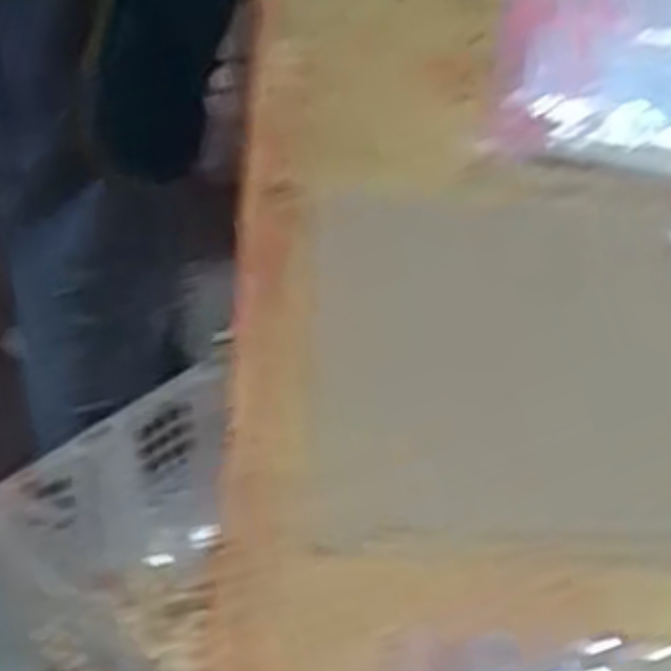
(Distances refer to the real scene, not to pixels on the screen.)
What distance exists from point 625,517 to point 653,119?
245 mm

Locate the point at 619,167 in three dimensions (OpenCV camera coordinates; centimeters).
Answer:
(13.3, -7.9, 62.0)

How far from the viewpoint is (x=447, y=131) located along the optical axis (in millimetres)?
666

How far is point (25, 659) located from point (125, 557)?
0.288m

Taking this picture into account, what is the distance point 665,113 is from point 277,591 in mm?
328

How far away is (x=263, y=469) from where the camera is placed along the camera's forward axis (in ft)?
1.582

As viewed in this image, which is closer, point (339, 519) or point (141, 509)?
point (339, 519)

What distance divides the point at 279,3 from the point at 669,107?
0.932ft

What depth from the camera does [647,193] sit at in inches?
24.07

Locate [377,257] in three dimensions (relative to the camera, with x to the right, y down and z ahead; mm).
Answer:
(18, -34, 572)

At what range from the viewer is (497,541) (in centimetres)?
45.1

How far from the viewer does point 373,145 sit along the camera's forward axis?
2.190ft

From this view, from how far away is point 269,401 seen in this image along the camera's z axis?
0.505 metres

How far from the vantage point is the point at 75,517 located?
115.9cm

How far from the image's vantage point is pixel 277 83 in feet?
2.366

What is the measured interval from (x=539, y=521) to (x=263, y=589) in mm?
99

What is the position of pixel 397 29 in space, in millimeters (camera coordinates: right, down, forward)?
(36, -180, 775)

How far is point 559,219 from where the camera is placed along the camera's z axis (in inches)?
23.02

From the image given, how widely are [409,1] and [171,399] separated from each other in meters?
0.455
